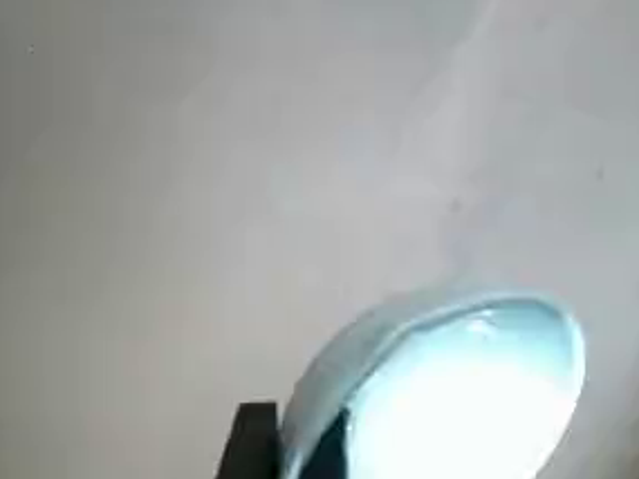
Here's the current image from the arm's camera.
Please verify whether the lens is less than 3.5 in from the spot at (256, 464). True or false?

False

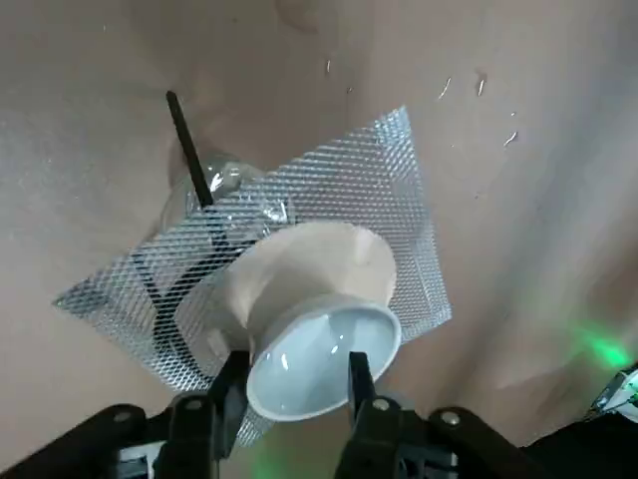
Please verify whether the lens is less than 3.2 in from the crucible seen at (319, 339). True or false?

False

